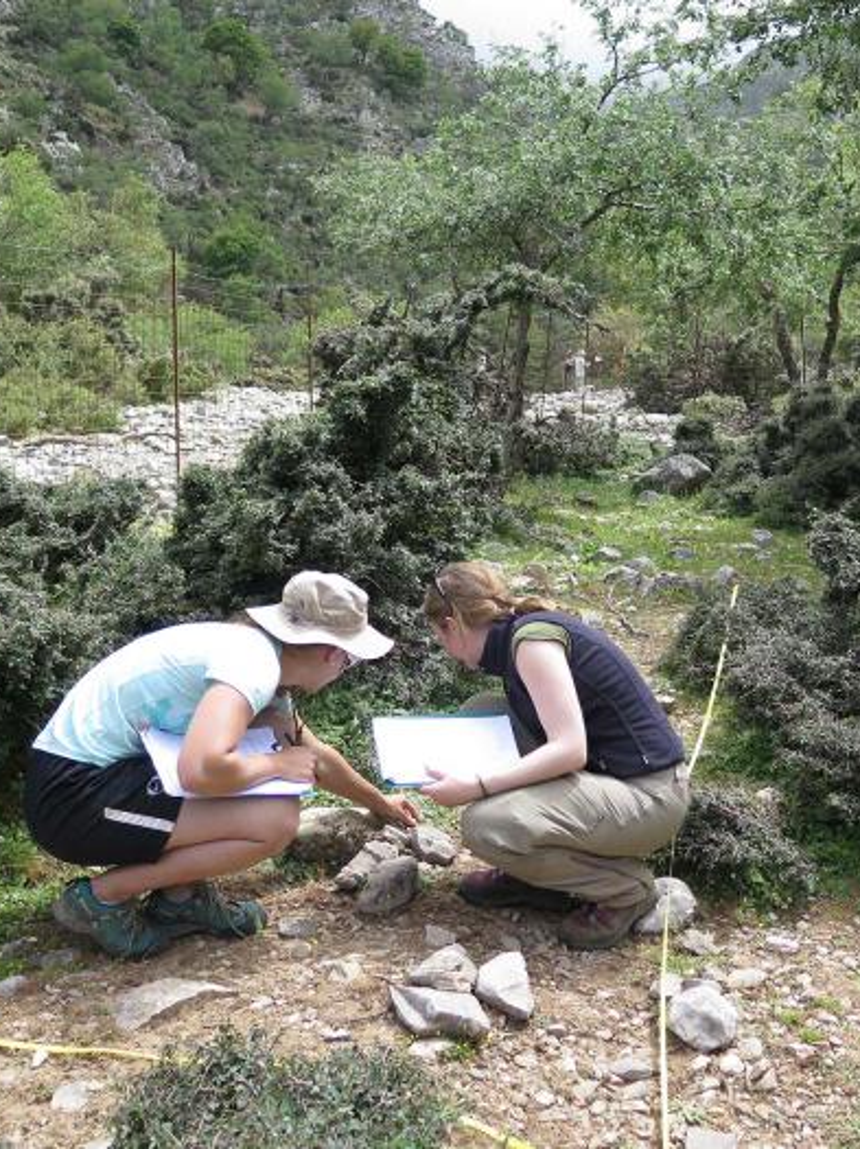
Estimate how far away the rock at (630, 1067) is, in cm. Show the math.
Opposite edges: (607, 1071), (653, 1064)
Actual span: about 13.1 cm
Apparent span = sqrt((653 - 607)^2 + (1071 - 1064)^2) = 47 px
Focal length: about 1110 px
Distance = focal length * actual span / apparent span = 1110 * 13.1 / 47 = 309.4 cm
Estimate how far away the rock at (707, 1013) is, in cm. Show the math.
Opposite edges: (704, 981), (704, 1054)
Actual span: about 21.0 cm
Apparent span = 1054 - 981 = 73 px
Distance = focal length * actual span / apparent span = 1110 * 21.0 / 73 = 319.3 cm
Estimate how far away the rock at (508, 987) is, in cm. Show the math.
Opposite edges: (513, 951), (513, 1022)
Actual span: about 20.8 cm
Apparent span = 1022 - 951 = 71 px
Distance = focal length * actual span / apparent span = 1110 * 20.8 / 71 = 325.2 cm
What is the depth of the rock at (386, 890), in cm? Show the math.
Opposite edges: (359, 890), (419, 890)
Actual span: about 20.9 cm
Apparent span = 419 - 359 = 60 px
Distance = focal length * actual span / apparent span = 1110 * 20.9 / 60 = 386.6 cm
